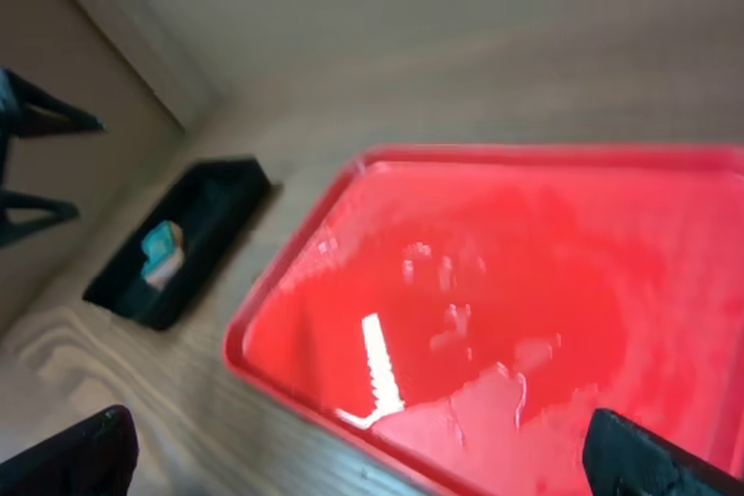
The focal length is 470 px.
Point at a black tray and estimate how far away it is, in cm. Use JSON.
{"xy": [206, 202], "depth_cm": 71.6}
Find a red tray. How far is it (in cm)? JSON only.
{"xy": [506, 287], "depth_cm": 36.1}
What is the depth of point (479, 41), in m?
0.63
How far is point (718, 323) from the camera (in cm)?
27.4
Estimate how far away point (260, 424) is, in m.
0.40
